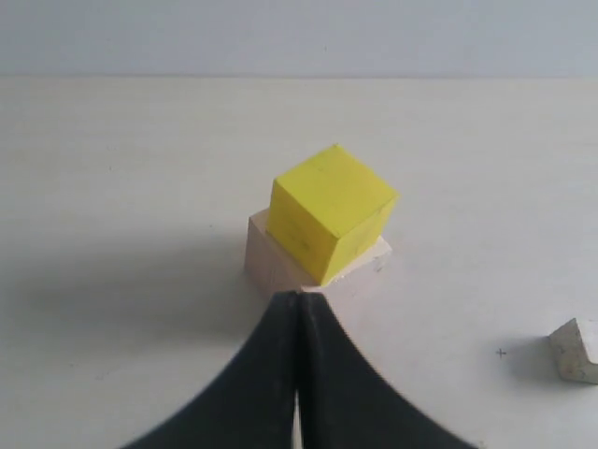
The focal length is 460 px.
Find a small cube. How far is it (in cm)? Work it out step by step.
Location: (578, 349)
Endpoints: (573, 318), (573, 381)
Size in the image = 381 - 318 = 63 px
Physical size ≈ 5.1 cm
Depth = focal length × physical size / size in the image = 460 × 5.1 / 63 = 37.2 cm
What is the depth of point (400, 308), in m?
0.408
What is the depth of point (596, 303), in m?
0.444
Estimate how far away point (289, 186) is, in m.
0.294
